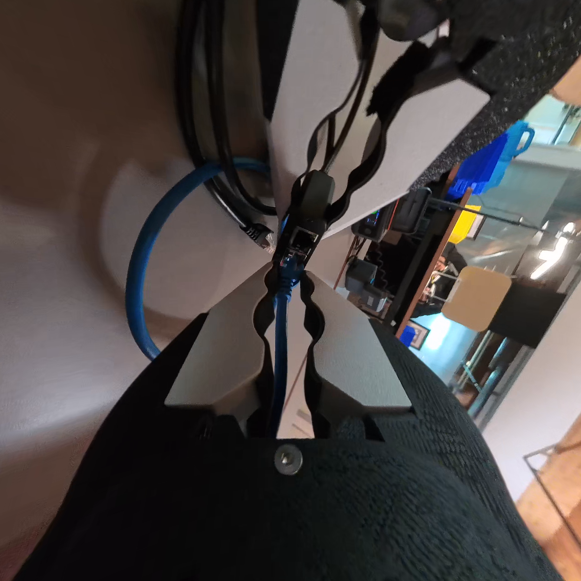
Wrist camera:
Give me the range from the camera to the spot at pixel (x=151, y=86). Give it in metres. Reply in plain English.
Estimated at 0.09 meters.
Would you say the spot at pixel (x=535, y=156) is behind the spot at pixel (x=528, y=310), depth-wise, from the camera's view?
yes
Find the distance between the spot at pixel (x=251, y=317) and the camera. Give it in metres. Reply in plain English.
It's about 0.09 meters away.
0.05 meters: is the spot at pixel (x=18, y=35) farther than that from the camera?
yes
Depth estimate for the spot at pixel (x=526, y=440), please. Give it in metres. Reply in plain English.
Maybe 3.04 meters.
